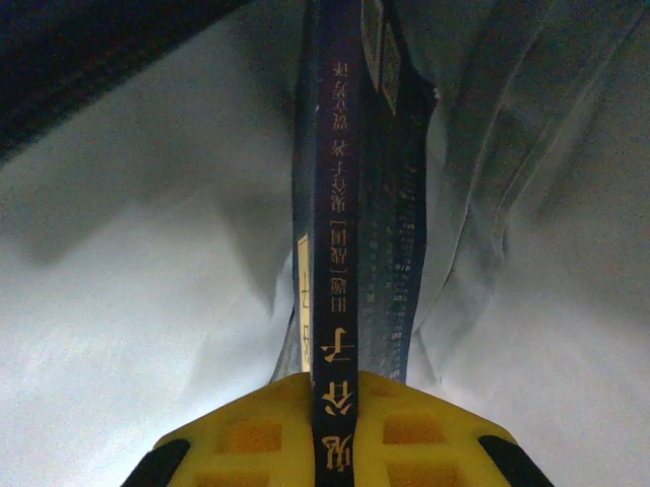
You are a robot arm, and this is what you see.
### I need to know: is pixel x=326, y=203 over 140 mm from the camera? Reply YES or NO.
NO

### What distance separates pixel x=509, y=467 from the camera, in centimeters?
5.5 cm.

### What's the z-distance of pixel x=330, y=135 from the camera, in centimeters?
6.9 cm or so.

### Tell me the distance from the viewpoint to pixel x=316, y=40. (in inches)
Roughly 2.7 in.

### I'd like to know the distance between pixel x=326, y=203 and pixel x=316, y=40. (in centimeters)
Close to 2.9 cm.

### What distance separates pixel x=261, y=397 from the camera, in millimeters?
Looks like 77 mm.

